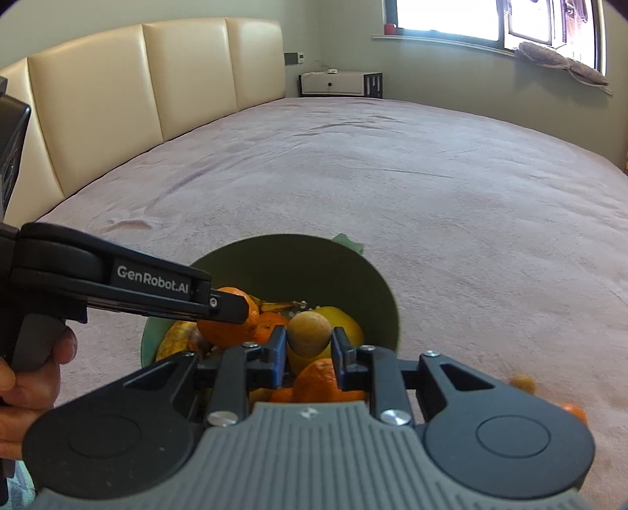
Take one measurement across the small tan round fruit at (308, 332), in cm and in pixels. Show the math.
Real span ≈ 2.1 cm
Edges: (292, 350), (324, 317)
Span in the image = √((324 − 292)² + (350 − 317)²) = 46 px
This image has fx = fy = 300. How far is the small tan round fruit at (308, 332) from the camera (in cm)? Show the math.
Depth = focal length × real span / span in the image = 300 × 2.1 / 46 = 13.7 cm
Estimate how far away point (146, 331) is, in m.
0.189
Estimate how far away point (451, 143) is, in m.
0.705
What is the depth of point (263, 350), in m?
0.105
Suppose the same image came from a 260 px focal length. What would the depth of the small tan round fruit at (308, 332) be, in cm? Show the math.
Depth = focal length × real span / span in the image = 260 × 2.1 / 46 = 11.9 cm
